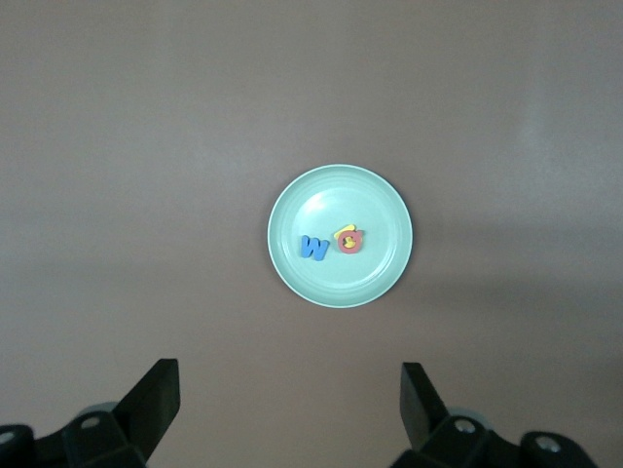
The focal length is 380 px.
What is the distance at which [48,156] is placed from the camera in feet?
1.902

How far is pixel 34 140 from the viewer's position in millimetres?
579

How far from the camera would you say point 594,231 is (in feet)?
1.680

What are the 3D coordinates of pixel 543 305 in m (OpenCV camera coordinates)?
(0.324, 0.095, 0.530)

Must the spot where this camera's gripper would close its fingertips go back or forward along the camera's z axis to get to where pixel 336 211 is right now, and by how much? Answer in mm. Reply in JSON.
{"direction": "forward", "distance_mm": 376}

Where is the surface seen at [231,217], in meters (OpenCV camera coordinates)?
(-0.124, -0.030, 0.562)

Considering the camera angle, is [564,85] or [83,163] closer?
[564,85]

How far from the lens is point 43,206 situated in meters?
0.589

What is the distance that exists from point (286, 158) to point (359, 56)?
0.566 feet

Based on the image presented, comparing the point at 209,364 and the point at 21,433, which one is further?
the point at 209,364

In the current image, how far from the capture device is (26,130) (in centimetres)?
57.8

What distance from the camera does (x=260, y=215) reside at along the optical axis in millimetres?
557

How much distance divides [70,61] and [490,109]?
2.010 feet

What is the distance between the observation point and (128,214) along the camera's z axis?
577mm

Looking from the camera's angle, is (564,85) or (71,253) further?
(71,253)

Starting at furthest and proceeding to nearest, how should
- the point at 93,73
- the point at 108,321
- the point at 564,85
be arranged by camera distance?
the point at 108,321 → the point at 93,73 → the point at 564,85

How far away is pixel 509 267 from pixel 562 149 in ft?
0.568

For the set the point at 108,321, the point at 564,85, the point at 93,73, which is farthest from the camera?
the point at 108,321

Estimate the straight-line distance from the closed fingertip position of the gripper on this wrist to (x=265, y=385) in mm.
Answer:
458

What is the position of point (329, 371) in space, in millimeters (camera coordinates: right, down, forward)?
(23, 203, 573)

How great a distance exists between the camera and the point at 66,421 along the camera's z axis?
0.628 meters

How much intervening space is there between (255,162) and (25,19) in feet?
1.330

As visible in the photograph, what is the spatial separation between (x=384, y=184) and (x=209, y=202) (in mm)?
256

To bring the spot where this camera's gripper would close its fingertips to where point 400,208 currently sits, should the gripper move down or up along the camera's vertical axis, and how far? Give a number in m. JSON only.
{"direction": "up", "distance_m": 0.103}

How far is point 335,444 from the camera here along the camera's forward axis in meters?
0.584

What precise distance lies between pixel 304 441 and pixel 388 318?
9.42 inches

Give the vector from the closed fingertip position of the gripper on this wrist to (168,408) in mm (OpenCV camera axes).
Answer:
(-44, 1, -24)
